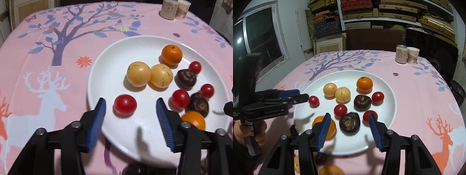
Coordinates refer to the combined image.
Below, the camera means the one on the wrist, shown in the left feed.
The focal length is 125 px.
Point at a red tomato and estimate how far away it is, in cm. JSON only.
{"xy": [125, 105], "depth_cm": 15.8}
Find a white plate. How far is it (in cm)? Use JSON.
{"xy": [110, 78], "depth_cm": 20.9}
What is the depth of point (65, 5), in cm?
99.1
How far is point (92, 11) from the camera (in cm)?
43.3
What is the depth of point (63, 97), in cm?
18.4
